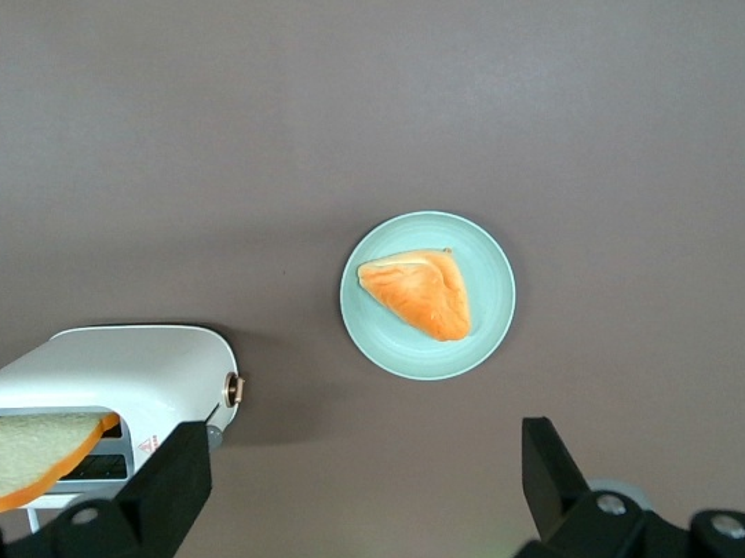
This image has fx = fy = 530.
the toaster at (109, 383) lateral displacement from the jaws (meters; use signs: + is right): -0.264
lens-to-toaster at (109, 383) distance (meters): 0.486
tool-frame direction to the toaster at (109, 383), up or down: down
